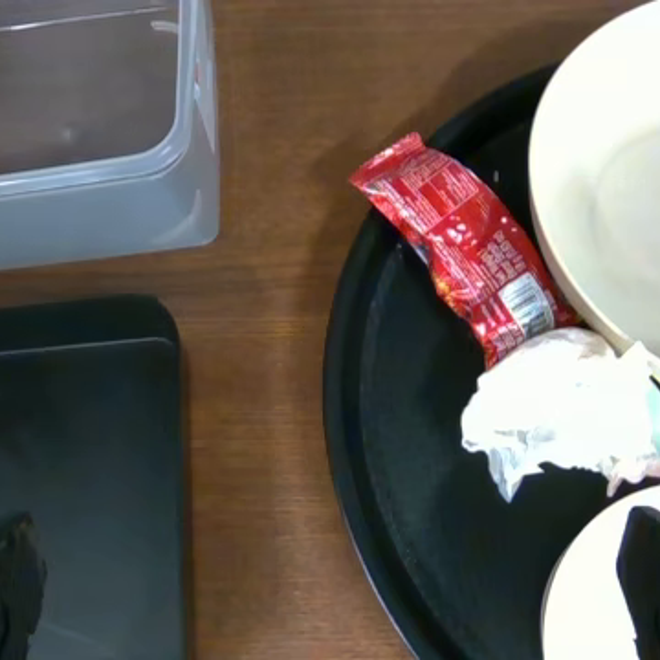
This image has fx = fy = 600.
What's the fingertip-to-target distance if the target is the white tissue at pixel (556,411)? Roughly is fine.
About 18 cm.

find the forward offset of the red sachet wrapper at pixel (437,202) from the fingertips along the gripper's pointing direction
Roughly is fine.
About 20 cm.

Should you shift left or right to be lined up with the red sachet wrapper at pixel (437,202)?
Right.

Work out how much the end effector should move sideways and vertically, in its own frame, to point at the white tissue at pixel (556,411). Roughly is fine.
Right by 9 cm, down by 7 cm.

